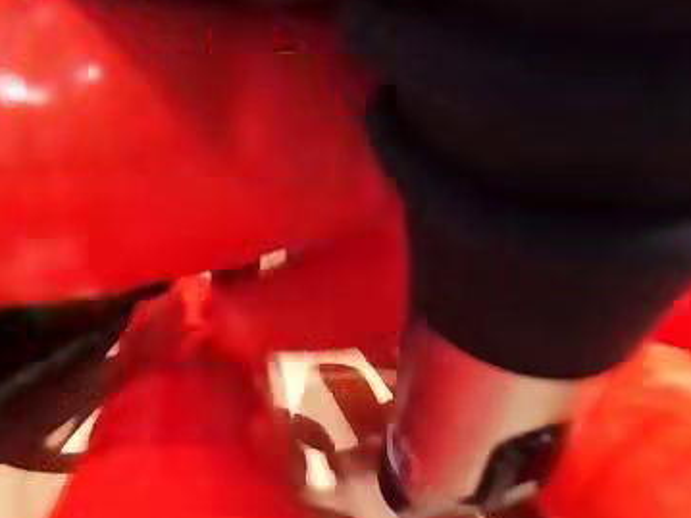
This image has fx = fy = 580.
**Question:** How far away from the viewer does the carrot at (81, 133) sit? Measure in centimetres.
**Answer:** 7.0 cm.

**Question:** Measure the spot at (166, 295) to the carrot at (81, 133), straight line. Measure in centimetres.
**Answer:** 6.9 cm.

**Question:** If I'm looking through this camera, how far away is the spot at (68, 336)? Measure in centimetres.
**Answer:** 12.8 cm.

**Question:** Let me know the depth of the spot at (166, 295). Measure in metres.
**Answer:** 0.133 m.

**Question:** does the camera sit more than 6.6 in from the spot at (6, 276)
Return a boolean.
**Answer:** False

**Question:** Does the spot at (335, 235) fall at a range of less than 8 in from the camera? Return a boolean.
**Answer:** True

